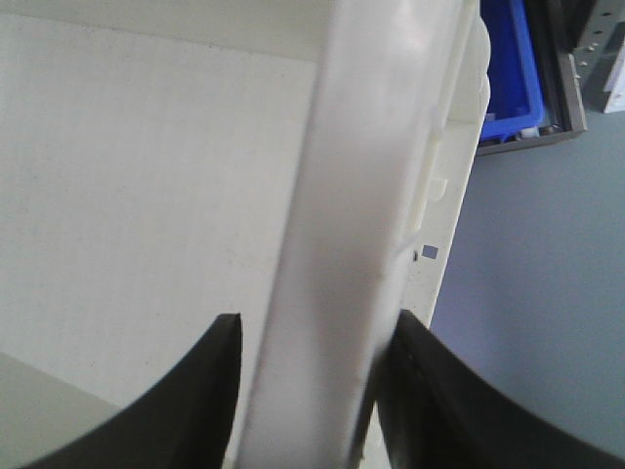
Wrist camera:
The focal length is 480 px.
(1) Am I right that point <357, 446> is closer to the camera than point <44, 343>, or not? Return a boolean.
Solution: True
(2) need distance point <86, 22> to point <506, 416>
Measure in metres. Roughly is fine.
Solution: 0.38 meters
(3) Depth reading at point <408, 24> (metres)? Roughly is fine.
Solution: 0.07 meters
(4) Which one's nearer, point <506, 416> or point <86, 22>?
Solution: Point <506, 416>
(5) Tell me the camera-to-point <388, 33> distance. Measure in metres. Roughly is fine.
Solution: 0.07 meters
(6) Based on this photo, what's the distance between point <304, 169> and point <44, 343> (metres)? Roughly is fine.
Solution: 0.36 meters
